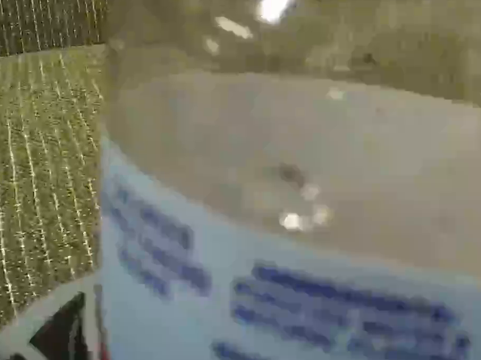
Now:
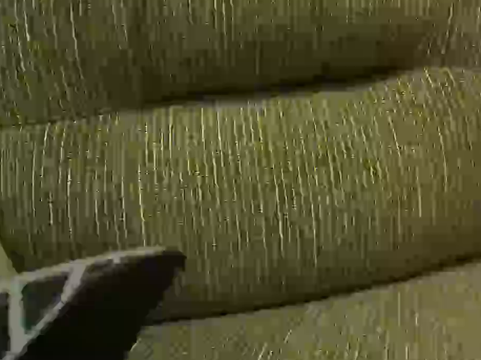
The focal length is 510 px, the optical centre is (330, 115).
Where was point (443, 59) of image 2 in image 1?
out of view
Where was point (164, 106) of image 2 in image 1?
out of view
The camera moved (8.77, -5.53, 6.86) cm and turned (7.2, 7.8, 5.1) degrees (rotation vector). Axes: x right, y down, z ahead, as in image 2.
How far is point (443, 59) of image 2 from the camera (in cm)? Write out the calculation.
Same point in image 1: out of view, so can't triangulate
Estimated depth: about 53.5 cm
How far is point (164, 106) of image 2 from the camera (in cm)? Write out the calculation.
Same point in image 1: out of view, so can't triangulate
Estimated depth: about 48.8 cm
